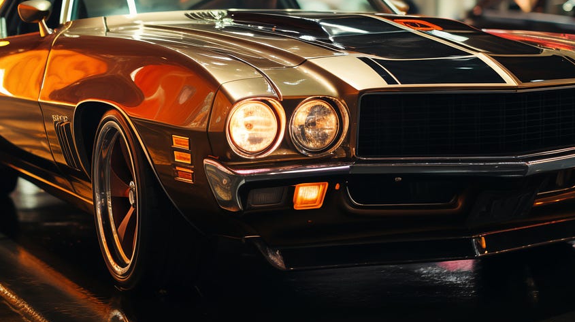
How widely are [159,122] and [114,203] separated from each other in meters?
0.72

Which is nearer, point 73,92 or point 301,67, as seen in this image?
point 301,67

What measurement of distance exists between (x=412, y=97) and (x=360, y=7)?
2.11 meters

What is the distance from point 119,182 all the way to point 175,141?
28.2 inches

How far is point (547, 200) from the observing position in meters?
4.25

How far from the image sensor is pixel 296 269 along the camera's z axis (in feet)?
12.7

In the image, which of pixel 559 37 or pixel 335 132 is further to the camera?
pixel 559 37

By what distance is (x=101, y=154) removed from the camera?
459 cm

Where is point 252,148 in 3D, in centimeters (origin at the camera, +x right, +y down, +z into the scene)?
(-11, -4, 370)

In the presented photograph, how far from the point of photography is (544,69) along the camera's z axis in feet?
13.8

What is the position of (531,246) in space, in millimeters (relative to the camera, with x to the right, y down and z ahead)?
(889, 312, 4184)

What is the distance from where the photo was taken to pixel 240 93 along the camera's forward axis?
3.67 metres

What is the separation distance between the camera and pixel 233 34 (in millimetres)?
4437

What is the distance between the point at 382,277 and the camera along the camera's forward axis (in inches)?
189

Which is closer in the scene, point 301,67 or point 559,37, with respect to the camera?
point 301,67

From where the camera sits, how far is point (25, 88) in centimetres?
544

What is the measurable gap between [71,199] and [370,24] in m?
1.61

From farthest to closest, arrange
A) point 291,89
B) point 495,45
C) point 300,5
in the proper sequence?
1. point 300,5
2. point 495,45
3. point 291,89

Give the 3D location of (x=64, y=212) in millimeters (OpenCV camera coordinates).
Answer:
(-1314, 300, 6696)

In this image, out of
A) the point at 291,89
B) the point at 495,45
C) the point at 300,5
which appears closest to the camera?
the point at 291,89

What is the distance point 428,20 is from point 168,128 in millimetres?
1573

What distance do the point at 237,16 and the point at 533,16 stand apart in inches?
232

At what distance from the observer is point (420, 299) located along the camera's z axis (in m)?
4.40
